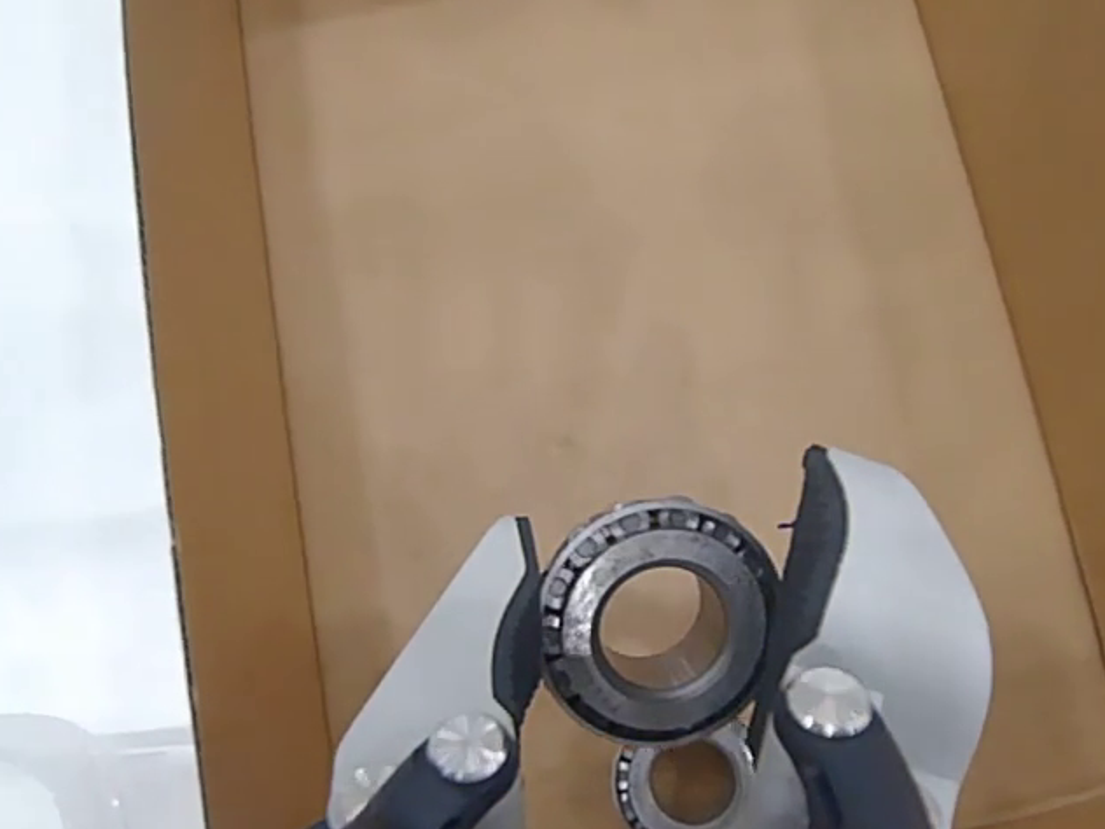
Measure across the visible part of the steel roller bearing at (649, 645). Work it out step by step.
True size ≈ 3.8 cm
Edges: (635, 742), (672, 498)
Size in the image = √((672 − 635)² + (742 − 498)²) = 247 px
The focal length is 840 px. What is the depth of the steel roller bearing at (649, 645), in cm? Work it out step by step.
Distance = focal length × true size ÷ size in the image = 840 × 3.8 ÷ 247 = 12.9 cm
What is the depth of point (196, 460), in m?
0.172
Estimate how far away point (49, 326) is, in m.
0.238
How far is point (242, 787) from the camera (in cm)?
16.4
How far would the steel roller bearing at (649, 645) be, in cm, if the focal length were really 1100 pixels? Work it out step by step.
Distance = focal length × true size ÷ size in the image = 1100 × 3.8 ÷ 247 = 16.9 cm
